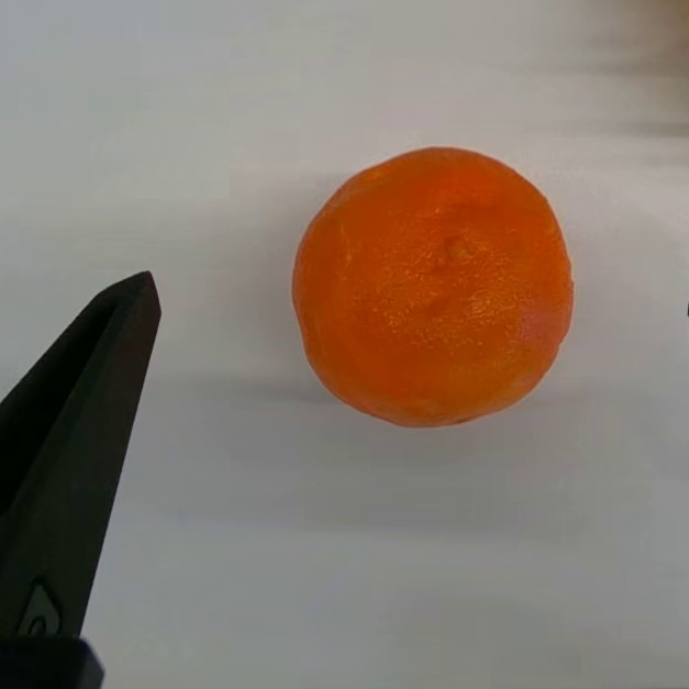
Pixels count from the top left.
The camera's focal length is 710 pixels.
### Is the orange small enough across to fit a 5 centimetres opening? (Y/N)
N

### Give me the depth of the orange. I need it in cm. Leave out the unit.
16.4

